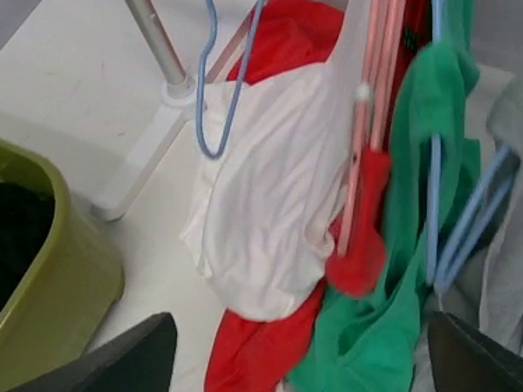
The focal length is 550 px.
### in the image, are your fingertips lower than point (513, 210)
Yes.

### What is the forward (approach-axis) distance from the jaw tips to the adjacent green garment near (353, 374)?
About 141 mm along the axis.

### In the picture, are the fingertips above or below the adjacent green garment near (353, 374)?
In the picture, the fingertips are above the adjacent green garment near (353, 374).

